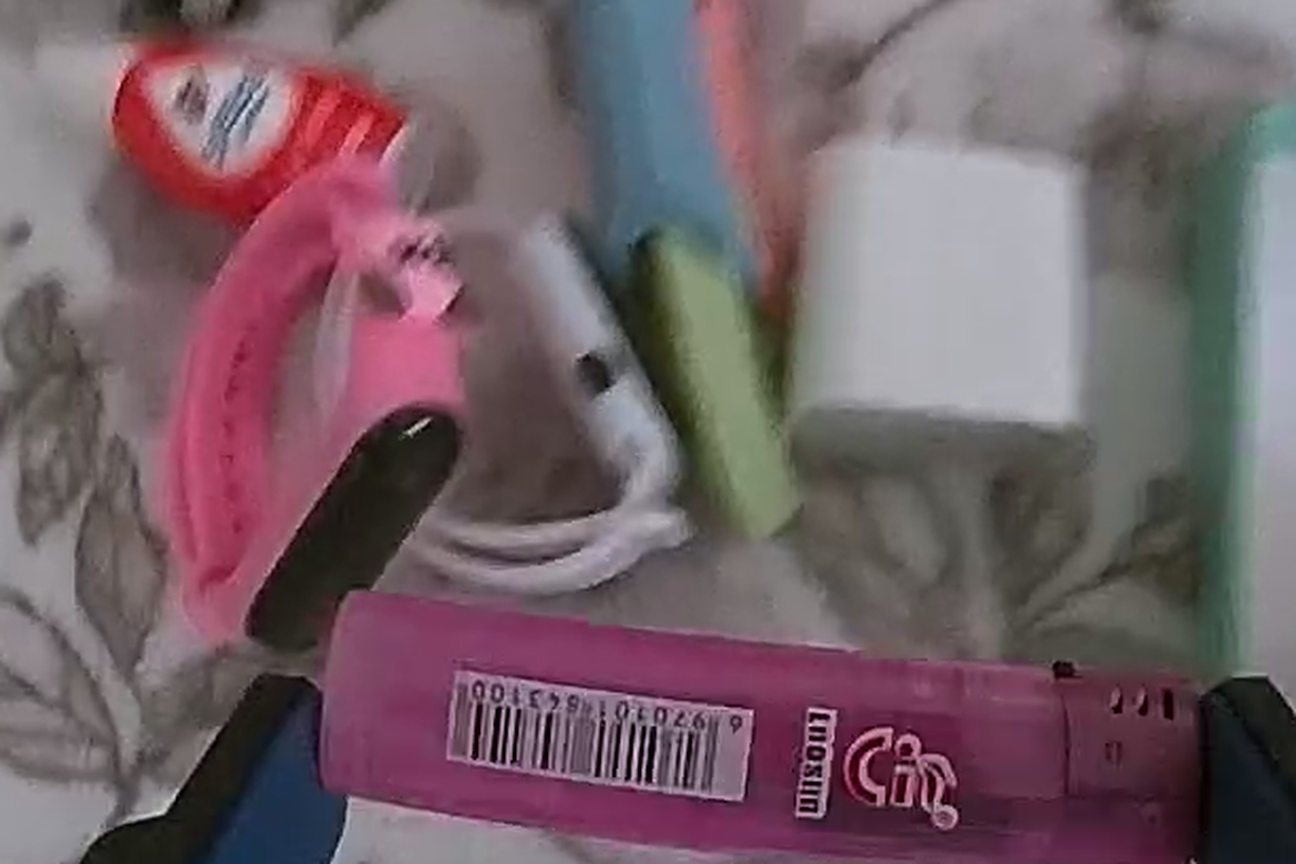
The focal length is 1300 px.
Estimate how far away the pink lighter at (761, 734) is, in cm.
11.2
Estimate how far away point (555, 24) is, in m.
0.221
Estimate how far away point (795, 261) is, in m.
0.196
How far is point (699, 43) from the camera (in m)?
0.185
